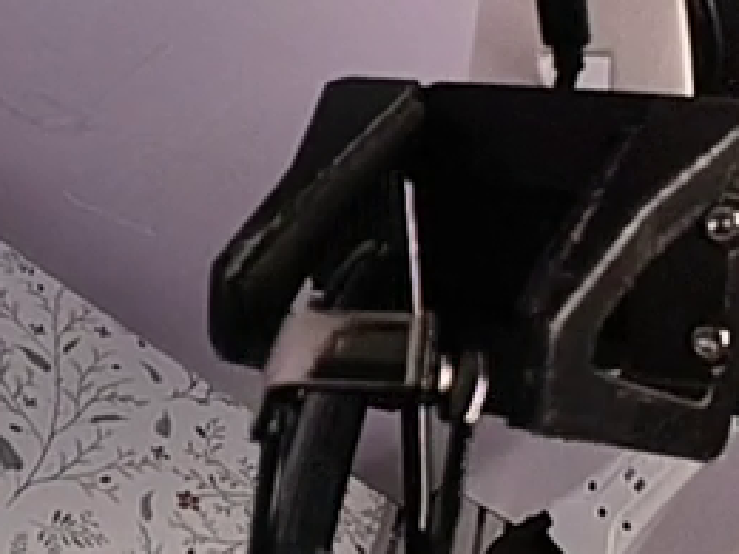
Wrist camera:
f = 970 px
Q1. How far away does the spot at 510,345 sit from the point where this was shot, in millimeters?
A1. 126

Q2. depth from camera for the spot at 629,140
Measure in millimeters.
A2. 158

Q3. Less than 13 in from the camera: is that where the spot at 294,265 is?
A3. yep

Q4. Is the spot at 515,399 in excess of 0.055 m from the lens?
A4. yep

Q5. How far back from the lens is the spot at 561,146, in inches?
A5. 7.3

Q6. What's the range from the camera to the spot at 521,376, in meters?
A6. 0.125

